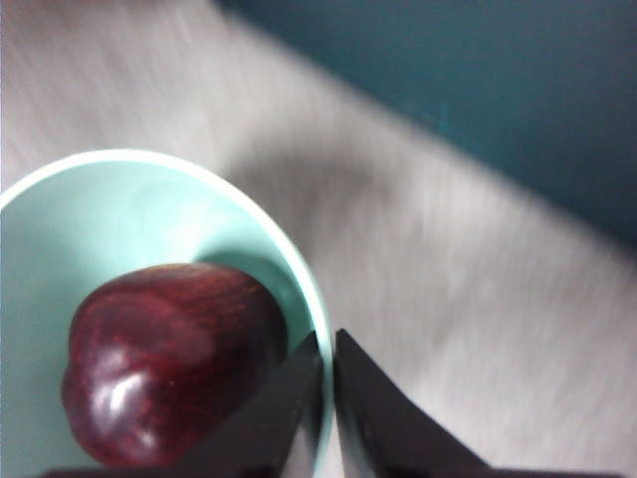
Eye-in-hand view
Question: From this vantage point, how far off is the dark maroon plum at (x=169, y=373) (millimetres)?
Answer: About 111 millimetres.

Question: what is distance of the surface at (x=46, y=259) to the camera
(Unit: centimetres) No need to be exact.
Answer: Depth: 15 centimetres.

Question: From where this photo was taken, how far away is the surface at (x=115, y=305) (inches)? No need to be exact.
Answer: That's 5 inches.

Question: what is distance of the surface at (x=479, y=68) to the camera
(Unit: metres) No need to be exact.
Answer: Approximately 0.17 metres.

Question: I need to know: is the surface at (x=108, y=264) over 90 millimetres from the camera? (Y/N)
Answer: Y.

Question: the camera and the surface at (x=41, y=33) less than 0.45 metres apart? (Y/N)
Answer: Y.

